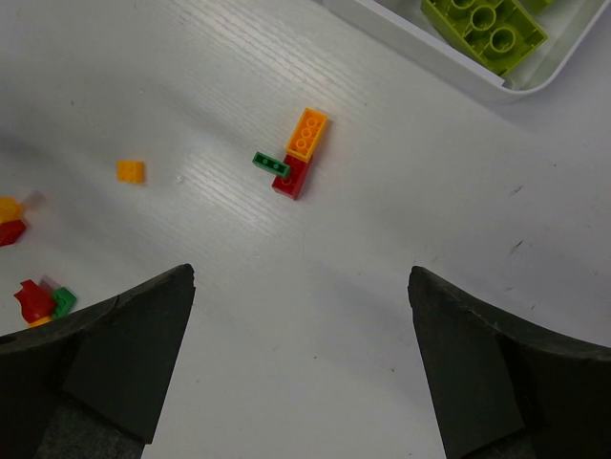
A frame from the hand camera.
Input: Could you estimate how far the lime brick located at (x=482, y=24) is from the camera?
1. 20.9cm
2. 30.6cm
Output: 1.
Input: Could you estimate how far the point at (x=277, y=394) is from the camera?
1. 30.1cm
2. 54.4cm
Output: 1.
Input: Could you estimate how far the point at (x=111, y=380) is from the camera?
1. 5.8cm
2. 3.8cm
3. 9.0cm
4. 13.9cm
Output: 3.
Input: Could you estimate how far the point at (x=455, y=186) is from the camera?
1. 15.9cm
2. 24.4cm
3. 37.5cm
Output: 2.
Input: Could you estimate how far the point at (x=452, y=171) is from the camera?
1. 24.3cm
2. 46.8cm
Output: 1.
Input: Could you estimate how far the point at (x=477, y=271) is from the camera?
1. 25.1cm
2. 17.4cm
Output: 1.
